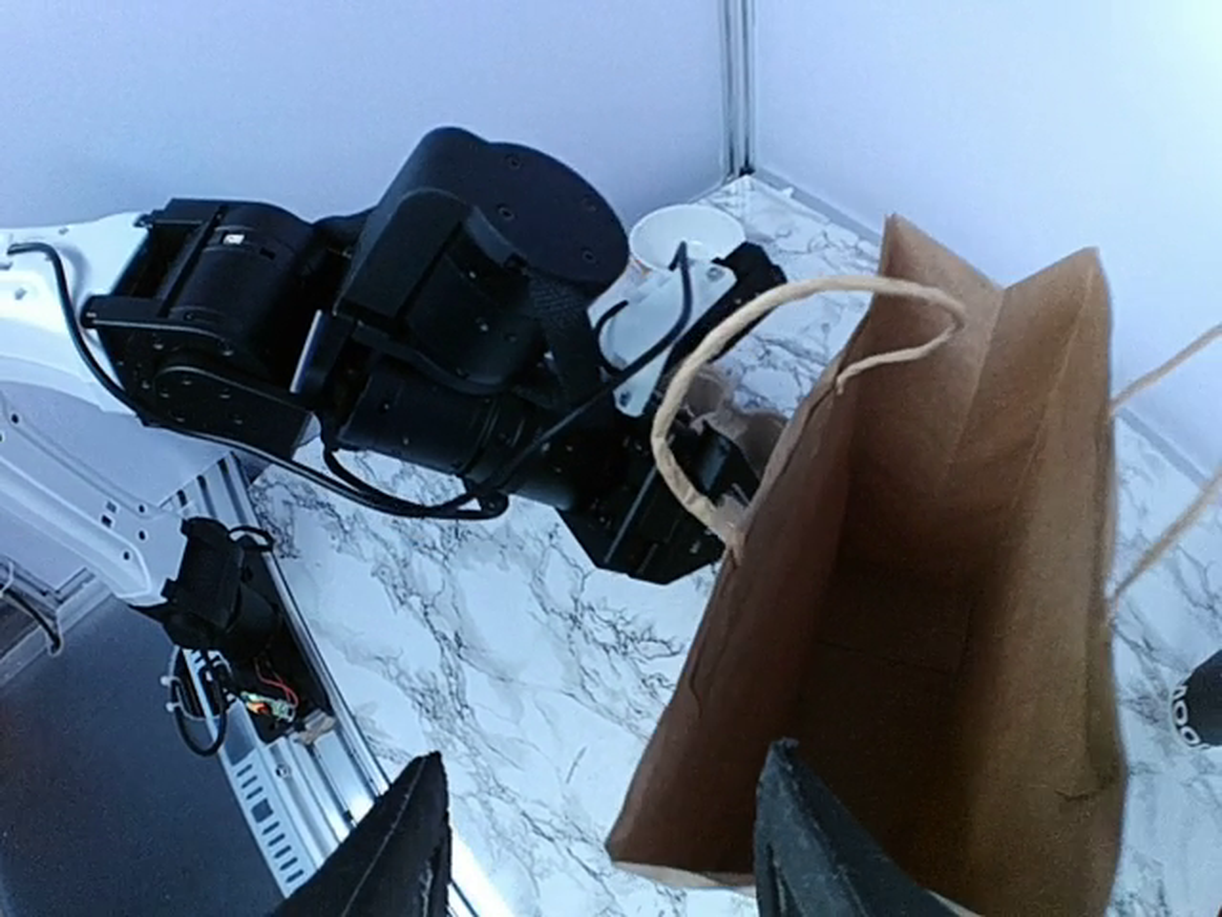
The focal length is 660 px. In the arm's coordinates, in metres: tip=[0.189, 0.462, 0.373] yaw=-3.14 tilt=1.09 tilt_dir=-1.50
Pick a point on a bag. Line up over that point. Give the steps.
Bag: pixel (905, 621)
Spot straight below the gripper: (635, 816)
Error right in the picture: about 0.168 m
Error up in the picture: about 0.131 m
Picture right, in the arm's axes = (cos(yaw), sin(yaw)) = (cos(-3.14), sin(-3.14)) = (-1.000, -0.002)
Picture up, in the arm's axes = (-sin(yaw), cos(yaw)) = (0.002, -1.000)
Move = error right * picture right + error up * picture up = 0.168 * (-1.000, -0.002) + 0.131 * (0.002, -1.000) = (-0.168, -0.131) m
New position = tip + move = (0.189, 0.462) + (-0.168, -0.131) = (0.021, 0.331) m
Distance to move = sqrt((-0.168)^2 + (-0.131)^2) = 0.213 m
Already lined up (within 0.02 m)? 0.213 >= 0.02, so no
